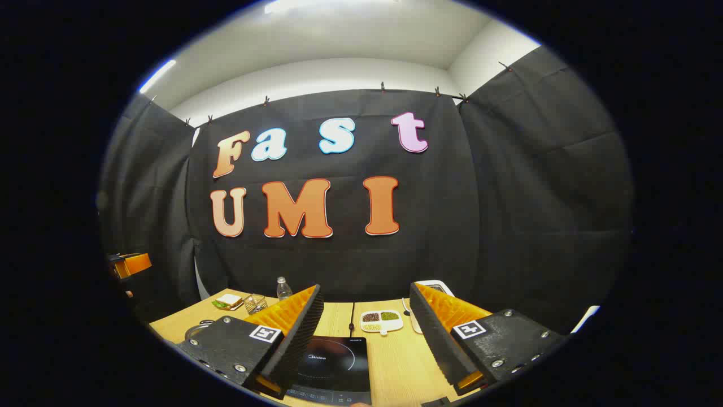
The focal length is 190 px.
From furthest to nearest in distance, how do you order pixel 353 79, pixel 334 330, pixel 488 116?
1. pixel 353 79
2. pixel 488 116
3. pixel 334 330

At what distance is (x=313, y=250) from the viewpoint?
0.810 m

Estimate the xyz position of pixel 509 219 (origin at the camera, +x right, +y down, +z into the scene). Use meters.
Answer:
(0.685, 0.061, 0.635)

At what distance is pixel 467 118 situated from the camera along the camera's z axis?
0.857 m

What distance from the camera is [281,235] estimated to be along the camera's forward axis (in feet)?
2.648

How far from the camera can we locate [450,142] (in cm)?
86.2

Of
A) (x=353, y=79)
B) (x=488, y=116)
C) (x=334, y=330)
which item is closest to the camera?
(x=334, y=330)

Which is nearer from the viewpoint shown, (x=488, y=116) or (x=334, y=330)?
(x=334, y=330)

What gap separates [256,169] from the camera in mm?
835

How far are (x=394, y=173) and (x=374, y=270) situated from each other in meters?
0.533

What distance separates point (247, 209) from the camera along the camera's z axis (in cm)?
81.4

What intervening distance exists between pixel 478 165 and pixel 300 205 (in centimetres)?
96.9

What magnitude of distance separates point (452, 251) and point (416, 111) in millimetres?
909

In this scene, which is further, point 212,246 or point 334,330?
point 212,246

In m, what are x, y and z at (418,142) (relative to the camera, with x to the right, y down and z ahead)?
(0.297, -0.390, 0.867)

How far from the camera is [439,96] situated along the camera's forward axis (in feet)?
2.980

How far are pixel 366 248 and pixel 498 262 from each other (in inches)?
26.23

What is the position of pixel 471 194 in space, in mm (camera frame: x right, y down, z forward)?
(582, -80, 831)

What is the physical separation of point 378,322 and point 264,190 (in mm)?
849

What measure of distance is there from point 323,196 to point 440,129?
773 millimetres

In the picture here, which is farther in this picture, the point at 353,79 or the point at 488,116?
the point at 353,79

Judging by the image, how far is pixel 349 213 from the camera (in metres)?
0.826

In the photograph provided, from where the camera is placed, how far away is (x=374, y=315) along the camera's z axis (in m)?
0.585
